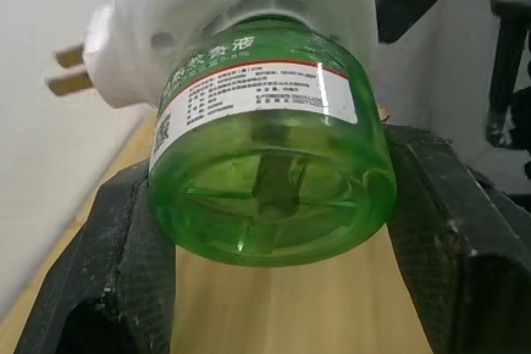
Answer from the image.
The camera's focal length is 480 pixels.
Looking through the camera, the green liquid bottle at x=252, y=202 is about 0.083 m away.
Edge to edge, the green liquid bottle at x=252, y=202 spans 0.040 m.
